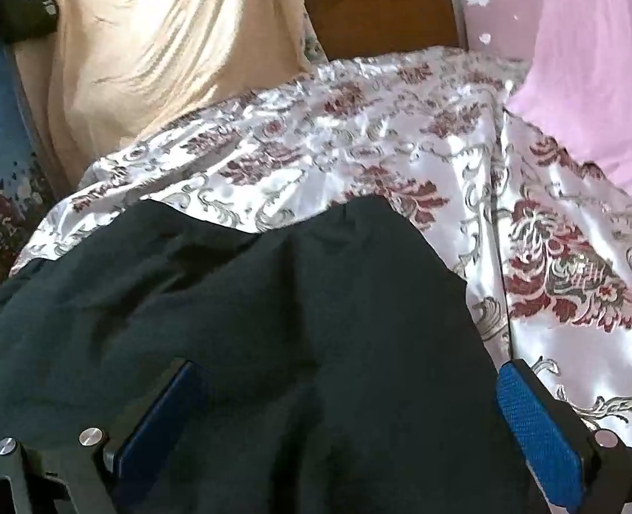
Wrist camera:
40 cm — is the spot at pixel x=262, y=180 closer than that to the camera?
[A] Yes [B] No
B
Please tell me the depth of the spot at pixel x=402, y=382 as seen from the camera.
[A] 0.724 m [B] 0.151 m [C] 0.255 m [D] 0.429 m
B
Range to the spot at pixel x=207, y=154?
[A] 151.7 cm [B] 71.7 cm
B
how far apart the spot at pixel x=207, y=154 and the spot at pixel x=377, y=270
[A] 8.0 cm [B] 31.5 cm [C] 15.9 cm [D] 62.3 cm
D
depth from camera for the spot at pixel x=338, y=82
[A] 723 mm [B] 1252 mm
B
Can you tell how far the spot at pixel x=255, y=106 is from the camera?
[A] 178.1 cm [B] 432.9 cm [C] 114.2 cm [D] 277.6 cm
C
